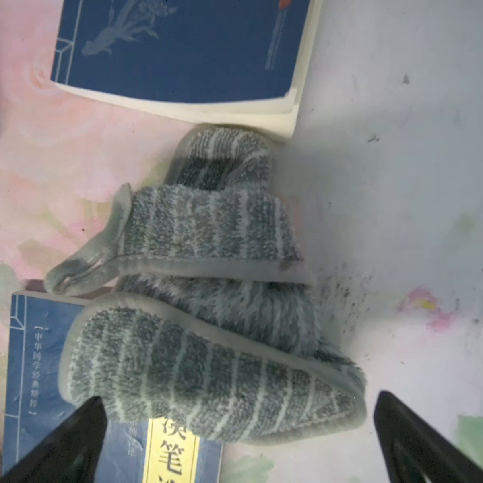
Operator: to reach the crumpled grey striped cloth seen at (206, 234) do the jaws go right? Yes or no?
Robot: No.
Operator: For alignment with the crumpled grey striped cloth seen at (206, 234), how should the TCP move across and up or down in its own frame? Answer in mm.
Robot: 10 to the left and 42 up
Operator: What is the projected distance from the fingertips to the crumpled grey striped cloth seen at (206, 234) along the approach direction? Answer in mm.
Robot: 38
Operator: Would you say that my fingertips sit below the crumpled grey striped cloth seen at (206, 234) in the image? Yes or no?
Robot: Yes.
